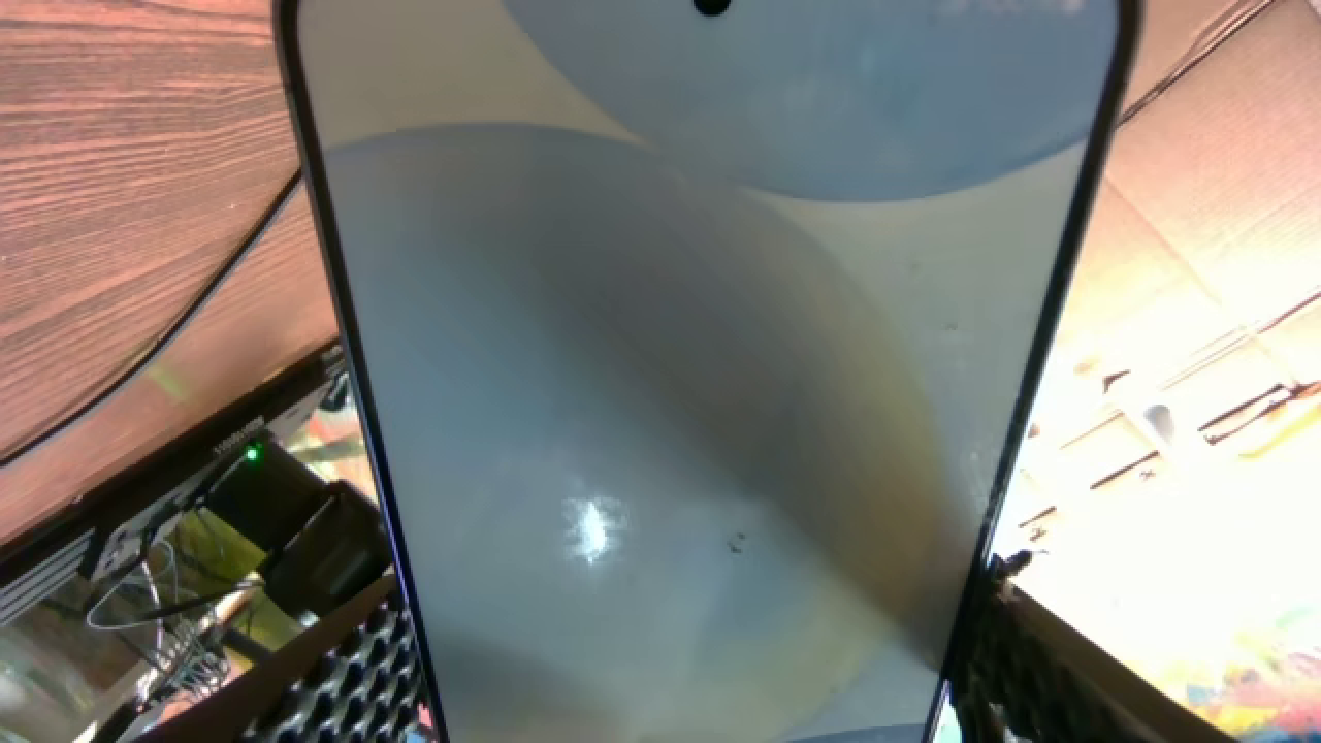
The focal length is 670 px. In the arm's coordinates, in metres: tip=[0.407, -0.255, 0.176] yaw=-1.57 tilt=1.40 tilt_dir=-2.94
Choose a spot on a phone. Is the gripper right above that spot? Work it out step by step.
Phone: at (704, 215)
Spot straight below the gripper: (655, 609)
Error right in the image ≈ 0.044 m
Error up in the image ≈ 0.020 m
Image right, in the arm's axes = (cos(yaw), sin(yaw)) = (cos(-1.57), sin(-1.57)) = (0.001, -1.000)
Image up, in the arm's axes = (-sin(yaw), cos(yaw)) = (1.000, 0.001)
Move = error right * image right + error up * image up = 0.044 * (0.001, -1.000) + 0.020 * (1.000, 0.001) = (0.020, -0.044) m
New position = tip + move = (0.407, -0.255) + (0.020, -0.044) = (0.427, -0.299) m
Length of the move = sqrt(0.020^2 + (-0.044)^2) = 0.048 m
Lined up (within 0.02 m)? 0.048 >= 0.02, so no
